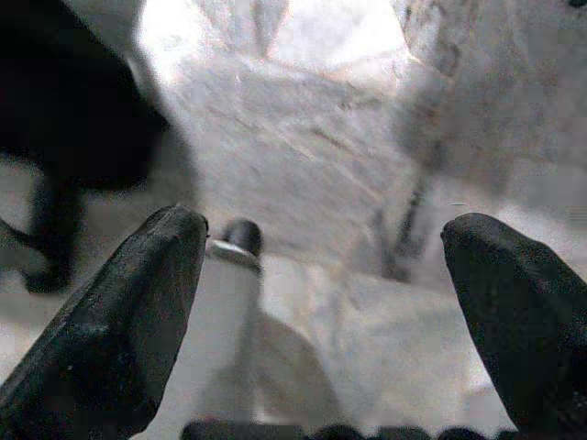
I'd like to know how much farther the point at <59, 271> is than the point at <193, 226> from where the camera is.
Roughly 499 mm farther from the camera.
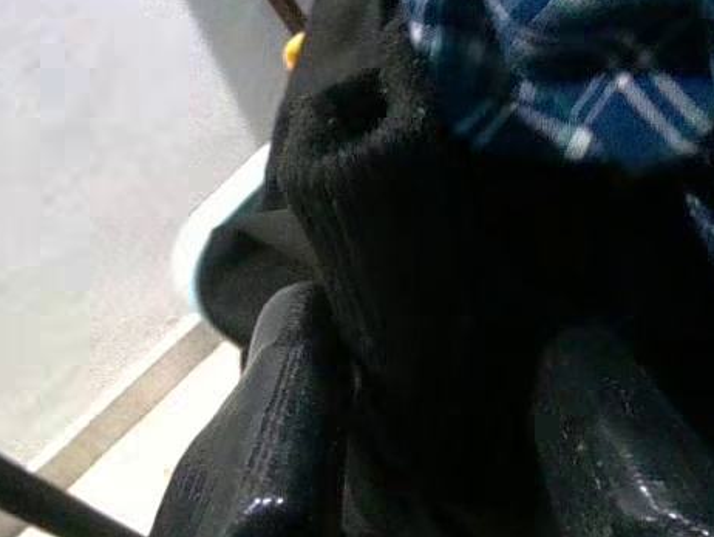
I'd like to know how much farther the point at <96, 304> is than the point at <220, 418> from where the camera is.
Roughly 957 mm farther from the camera.
